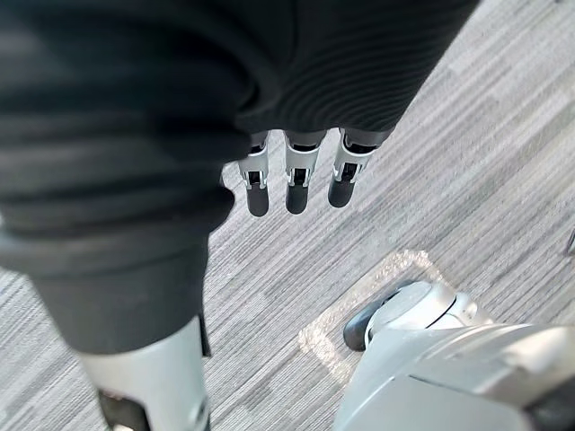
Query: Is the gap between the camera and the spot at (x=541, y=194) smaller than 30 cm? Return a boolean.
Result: False
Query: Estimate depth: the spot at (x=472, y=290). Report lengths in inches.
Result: 20.2 in.
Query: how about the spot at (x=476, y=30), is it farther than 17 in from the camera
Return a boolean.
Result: True
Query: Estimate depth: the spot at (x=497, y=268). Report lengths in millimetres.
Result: 510 mm.
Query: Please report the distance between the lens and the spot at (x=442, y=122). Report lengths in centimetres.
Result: 56.2 cm.
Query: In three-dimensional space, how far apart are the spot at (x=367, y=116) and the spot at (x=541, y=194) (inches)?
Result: 25.2 in.
